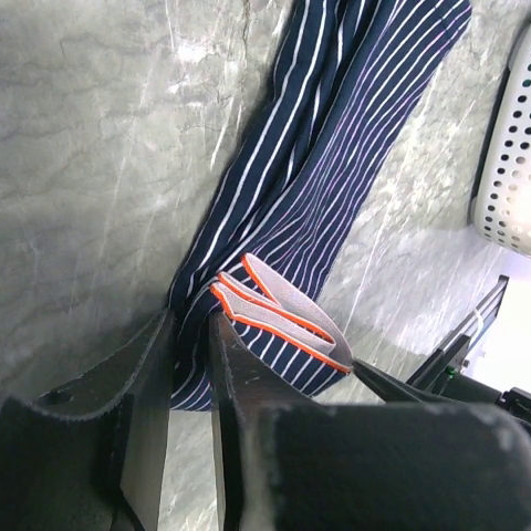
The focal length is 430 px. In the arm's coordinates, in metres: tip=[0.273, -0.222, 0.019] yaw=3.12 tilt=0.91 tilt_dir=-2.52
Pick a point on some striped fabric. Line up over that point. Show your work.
Striped fabric: pixel (356, 63)
Spot straight below the gripper: (189, 318)
Offset right in the image ≈ 0.080 m
Offset up in the image ≈ 0.084 m
Image right, in the arm's axes = (cos(yaw), sin(yaw)) = (cos(3.12), sin(3.12)) = (-1.000, 0.022)
Image up, in the arm's axes = (-sin(yaw), cos(yaw)) = (-0.022, -1.000)
Move = offset right × image right + offset up × image up = 0.080 × (-1.000, 0.022) + 0.084 × (-0.022, -1.000) = (-0.082, -0.082) m
Goal = tip + move = (0.273, -0.222) + (-0.082, -0.082) = (0.191, -0.304) m
Distance to move = √((-0.082)² + (-0.082)²) = 0.116 m
Lined up already (within 0.02 m)? 0.116 ≥ 0.02, so no
